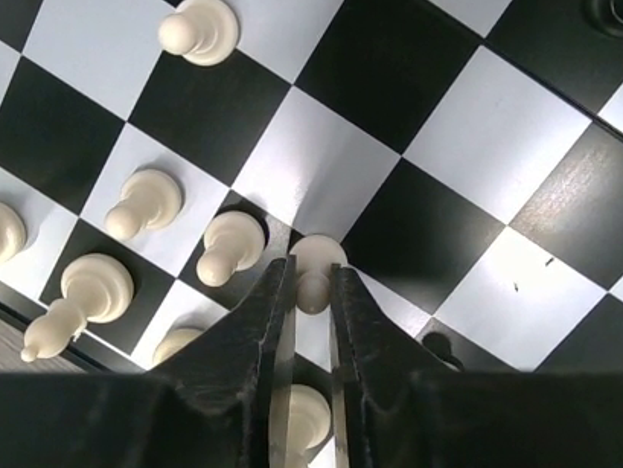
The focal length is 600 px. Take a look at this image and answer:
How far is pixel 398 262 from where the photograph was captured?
0.503 feet

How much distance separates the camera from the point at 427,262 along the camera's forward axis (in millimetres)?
152

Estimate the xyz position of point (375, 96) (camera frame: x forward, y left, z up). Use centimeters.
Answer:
(13.9, -1.5, 3.2)

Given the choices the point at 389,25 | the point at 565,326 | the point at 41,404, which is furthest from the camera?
the point at 565,326

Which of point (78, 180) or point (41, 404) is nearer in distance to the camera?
point (41, 404)

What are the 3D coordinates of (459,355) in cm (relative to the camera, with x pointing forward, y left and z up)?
(16.1, -4.0, -3.3)

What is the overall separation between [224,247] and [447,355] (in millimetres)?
67

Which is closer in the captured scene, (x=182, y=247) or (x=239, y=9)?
(x=239, y=9)

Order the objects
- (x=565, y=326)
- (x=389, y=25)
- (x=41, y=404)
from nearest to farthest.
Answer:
(x=41, y=404) < (x=389, y=25) < (x=565, y=326)

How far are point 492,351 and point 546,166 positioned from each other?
2.03 inches

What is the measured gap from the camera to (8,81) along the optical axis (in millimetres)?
152

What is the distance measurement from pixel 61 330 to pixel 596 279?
0.131 meters

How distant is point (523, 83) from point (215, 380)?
9.7cm

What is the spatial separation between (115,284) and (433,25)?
104mm

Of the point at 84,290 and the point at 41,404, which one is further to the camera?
the point at 84,290

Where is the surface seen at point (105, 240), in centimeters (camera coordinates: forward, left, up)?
(16.4, 5.6, -0.2)

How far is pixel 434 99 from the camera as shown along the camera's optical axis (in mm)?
137

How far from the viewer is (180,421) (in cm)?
4.3

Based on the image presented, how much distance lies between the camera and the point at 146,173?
0.497 ft

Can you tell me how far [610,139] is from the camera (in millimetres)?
134

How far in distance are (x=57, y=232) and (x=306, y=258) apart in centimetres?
7.1

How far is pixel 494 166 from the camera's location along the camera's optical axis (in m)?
0.141

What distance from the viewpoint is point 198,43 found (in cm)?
12.4
